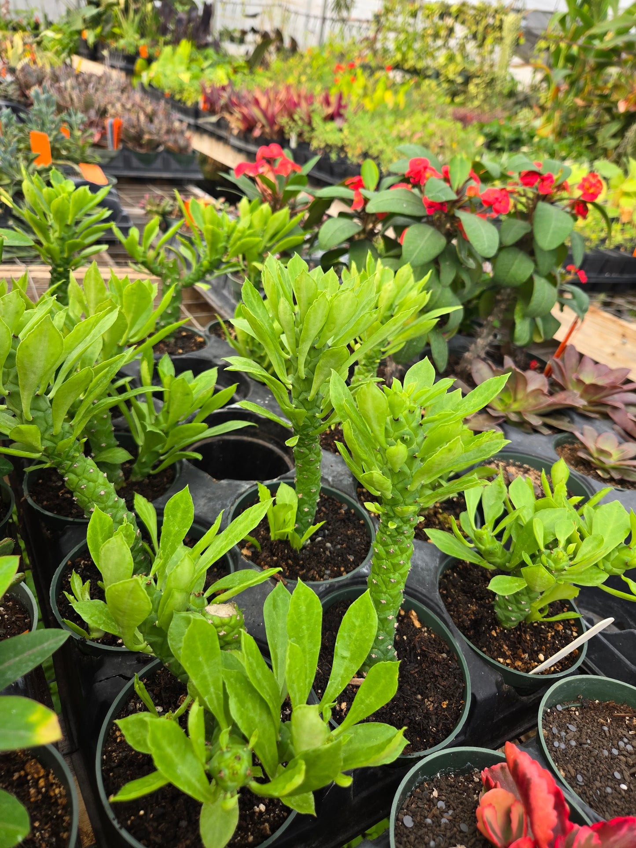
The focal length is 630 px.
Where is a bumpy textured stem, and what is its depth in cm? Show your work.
Pixel: (307, 449)
Edges: (303, 533), (307, 356)
Size in the image = √((307 − 303)² + (533 − 356)²) = 177 px
True size ≈ 12.5 cm
Depth = focal length × true size / size in the image = 630 × 12.5 / 177 = 44.5 cm
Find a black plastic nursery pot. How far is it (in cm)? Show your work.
Pixel: (440, 632)
Edges: (364, 586), (457, 733)
Size in the image = √((457 − 364)² + (733 − 586)²) = 174 px
True size ≈ 12.8 cm
Depth = focal length × true size / size in the image = 630 × 12.8 / 174 = 46.3 cm
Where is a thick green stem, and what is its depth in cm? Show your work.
Pixel: (388, 579)
Edges: (380, 661), (393, 508)
Size in the image = √((393 − 380)² + (661 − 508)²) = 154 px
True size ≈ 9.2 cm
Depth = focal length × true size / size in the image = 630 × 9.2 / 154 = 37.6 cm
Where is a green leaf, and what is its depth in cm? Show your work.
Pixel: (303, 641)
Edges: (294, 707), (301, 580)
Size in the image = √((301 − 294)² + (707 − 580)²) = 127 px
True size ≈ 6.2 cm
Depth = focal length × true size / size in the image = 630 × 6.2 / 127 = 30.8 cm
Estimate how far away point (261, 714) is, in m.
0.30
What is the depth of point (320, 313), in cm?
37.9
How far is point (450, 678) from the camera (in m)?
0.43
